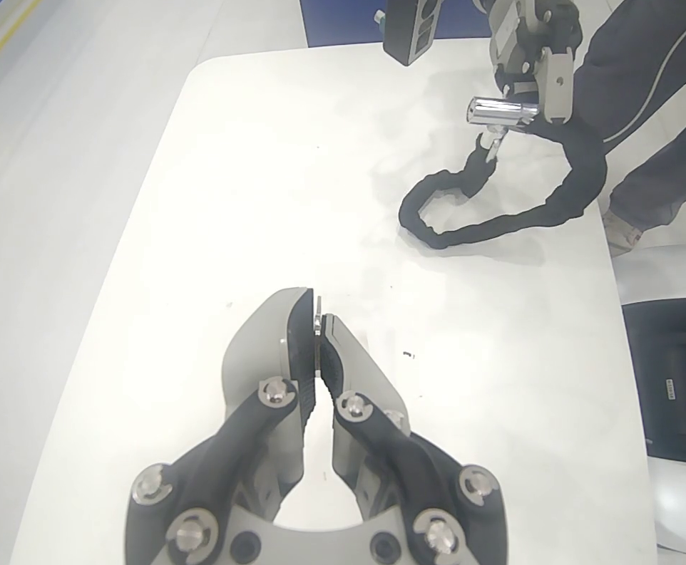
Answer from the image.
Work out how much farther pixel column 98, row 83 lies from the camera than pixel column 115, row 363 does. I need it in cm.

146.7 centimeters behind.

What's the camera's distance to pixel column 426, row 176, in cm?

41.4 centimeters.

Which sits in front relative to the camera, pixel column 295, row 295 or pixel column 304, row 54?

That would be pixel column 295, row 295.

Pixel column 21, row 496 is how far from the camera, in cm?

About 90.4 centimeters.

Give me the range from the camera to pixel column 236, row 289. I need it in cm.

The depth is 40.0 centimeters.

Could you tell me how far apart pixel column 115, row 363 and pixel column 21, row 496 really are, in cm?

Close to 110.1 centimeters.

